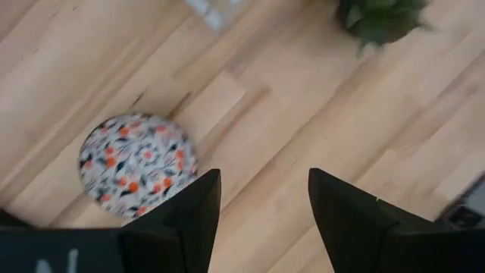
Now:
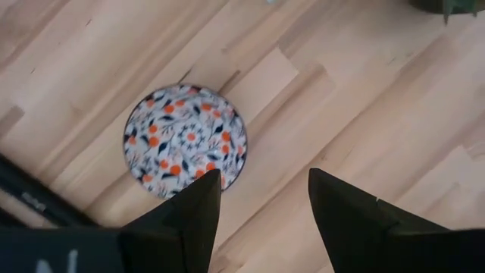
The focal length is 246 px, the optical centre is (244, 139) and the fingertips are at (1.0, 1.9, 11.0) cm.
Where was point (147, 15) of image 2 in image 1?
[96, 45]
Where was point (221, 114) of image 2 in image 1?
[174, 134]
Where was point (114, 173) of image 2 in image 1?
[72, 192]
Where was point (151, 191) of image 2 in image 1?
[110, 210]
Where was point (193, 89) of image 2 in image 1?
[144, 116]
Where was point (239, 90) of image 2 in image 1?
[190, 111]
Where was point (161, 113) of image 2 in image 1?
[116, 136]
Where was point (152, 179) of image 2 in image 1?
[110, 198]
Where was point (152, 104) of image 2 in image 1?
[106, 130]
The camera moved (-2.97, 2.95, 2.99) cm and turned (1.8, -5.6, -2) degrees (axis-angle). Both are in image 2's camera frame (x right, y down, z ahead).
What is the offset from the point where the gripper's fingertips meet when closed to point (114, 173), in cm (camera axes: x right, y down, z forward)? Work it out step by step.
Match in image 1: (72, 192)
Lens distortion: small, but the point shifts too little to triangulate reliably
Estimated depth ≈ 30.4 cm
Right of the camera ≈ -16.3 cm
Down from the camera ≈ 4.3 cm
From the fingertips = (right, down, depth) - fingertips = (-16.3, 4.3, 30.4) - (1.0, 1.9, 11.0) = (-17.3, 2.4, 19.4) cm
Would closing now pinch that exact spot? no
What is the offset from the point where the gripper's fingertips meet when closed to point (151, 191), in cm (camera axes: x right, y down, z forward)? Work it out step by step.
Match in image 1: (110, 210)
Lens distortion: small
With the camera's turn undone = (110, 210) rotated by (-1.8, 5.6, 2) degrees = (136, 211)
Parallax in y = 211 - 191 = 20 px
Pixels from centre = 211 - 139 = 72 px
Depth = (focal length × move down - pixels from centre × move ahead) / parallax = (246 × 2.95 - 72 × 2.99) / 20 = (725.7 - 215.28) / 20 = 510.42 / 20 = 25.5 cm
Right of the camera = (x - centre x) × depth / focal length = (151 - 244) × 25.5 / 246 = -9.6 cm
Down from the camera = (y - centre y) × depth / focal length = (191 - 139) × 25.5 / 246 = 5.4 cm
From the fingertips = (right, down, depth) - fingertips = (-9.6, 5.4, 25.5) - (1.0, 1.9, 11.0) = (-10.6, 3.5, 14.5) cm
Would closing now pinch that exact spot? no
